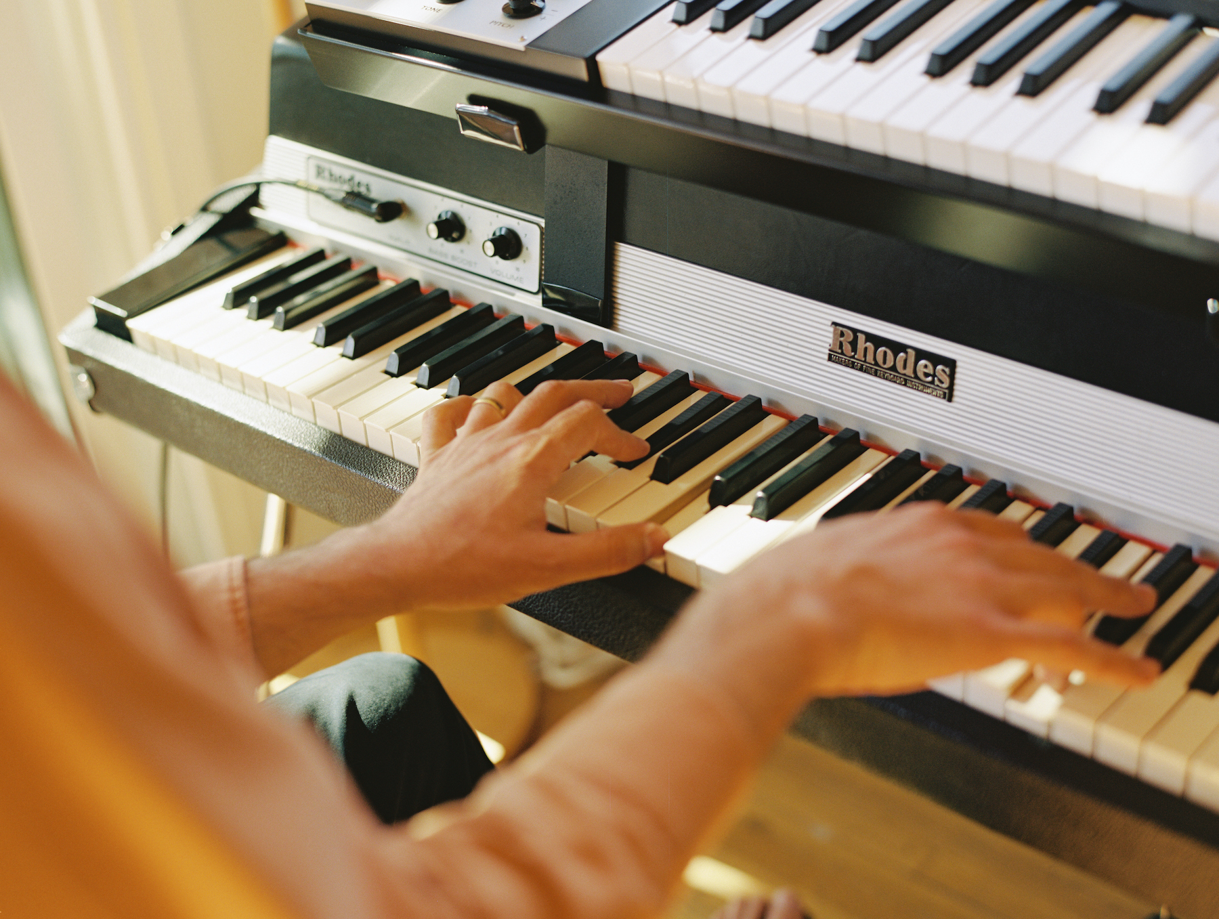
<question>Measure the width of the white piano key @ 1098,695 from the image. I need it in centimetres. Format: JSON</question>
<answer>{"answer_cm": 2.2}</answer>
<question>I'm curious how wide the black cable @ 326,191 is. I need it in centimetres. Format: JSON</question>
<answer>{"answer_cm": 0.5}</answer>
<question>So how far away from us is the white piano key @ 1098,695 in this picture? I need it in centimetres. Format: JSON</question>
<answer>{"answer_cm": 80.9}</answer>
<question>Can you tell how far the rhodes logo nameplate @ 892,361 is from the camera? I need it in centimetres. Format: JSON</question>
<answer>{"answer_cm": 94.0}</answer>
